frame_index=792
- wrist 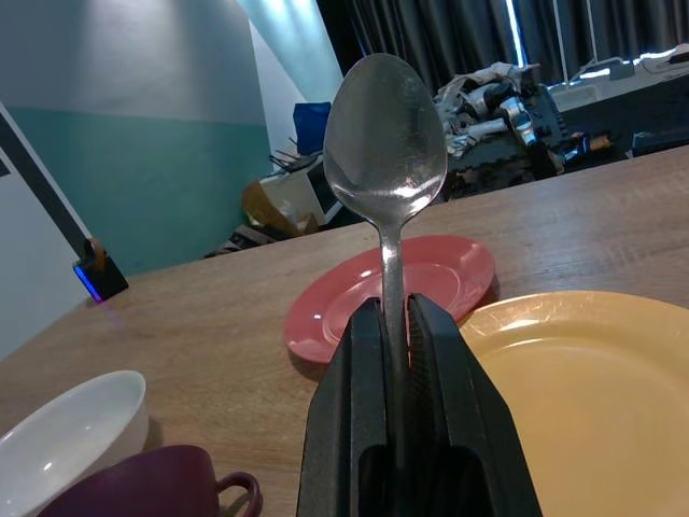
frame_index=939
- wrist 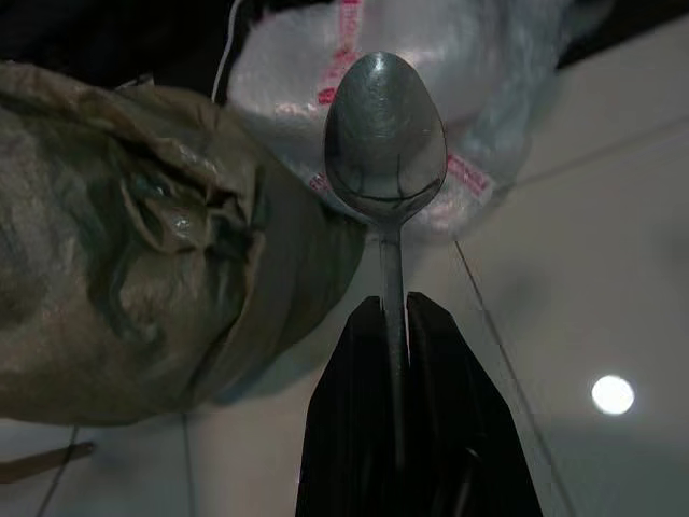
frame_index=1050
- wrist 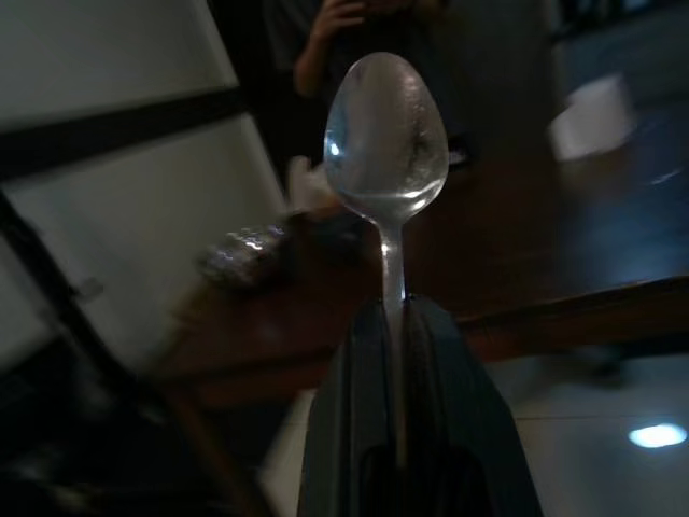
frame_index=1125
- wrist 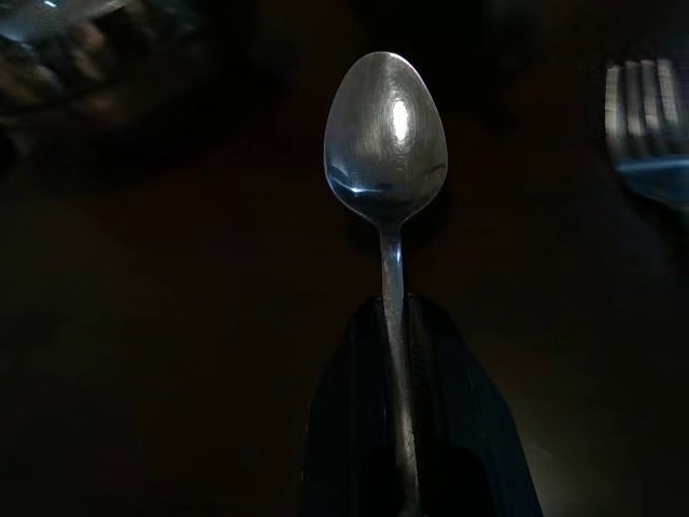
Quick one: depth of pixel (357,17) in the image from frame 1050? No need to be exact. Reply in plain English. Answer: The camera sees pixel (357,17) in the image from frame 1050 at a depth of 1006 millimetres.
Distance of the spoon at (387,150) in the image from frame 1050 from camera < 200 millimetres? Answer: yes
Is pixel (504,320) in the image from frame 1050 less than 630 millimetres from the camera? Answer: yes
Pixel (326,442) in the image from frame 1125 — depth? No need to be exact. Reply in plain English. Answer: The z-distance from the camera to pixel (326,442) in the image from frame 1125 is 69 millimetres.
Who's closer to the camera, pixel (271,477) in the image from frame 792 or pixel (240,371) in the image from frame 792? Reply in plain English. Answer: Pixel (271,477) in the image from frame 792 and pixel (240,371) in the image from frame 792 differ in depth, and the closer of them is pixel (271,477) in the image from frame 792.
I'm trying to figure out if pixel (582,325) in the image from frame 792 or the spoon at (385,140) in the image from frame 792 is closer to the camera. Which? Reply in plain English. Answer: Checking pixel (582,325) in the image from frame 792 against the spoon at (385,140) in the image from frame 792, the one with less depth is the spoon at (385,140) in the image from frame 792.
